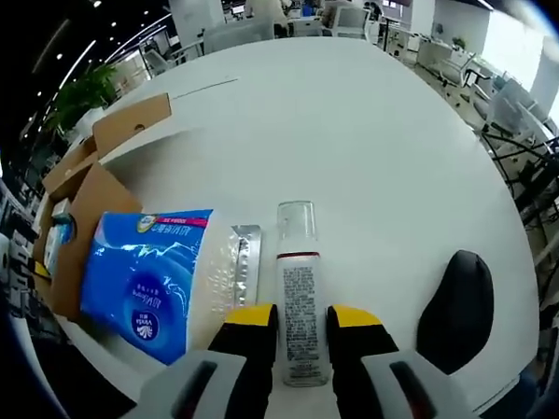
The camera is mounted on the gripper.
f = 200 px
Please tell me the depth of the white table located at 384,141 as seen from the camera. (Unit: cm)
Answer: 20
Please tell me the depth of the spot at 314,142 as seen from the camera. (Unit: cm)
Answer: 21
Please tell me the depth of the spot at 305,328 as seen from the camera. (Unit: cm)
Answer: 9
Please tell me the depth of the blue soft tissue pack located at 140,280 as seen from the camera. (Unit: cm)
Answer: 8
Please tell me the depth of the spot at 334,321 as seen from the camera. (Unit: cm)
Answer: 8
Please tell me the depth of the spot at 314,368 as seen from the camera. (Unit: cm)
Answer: 8
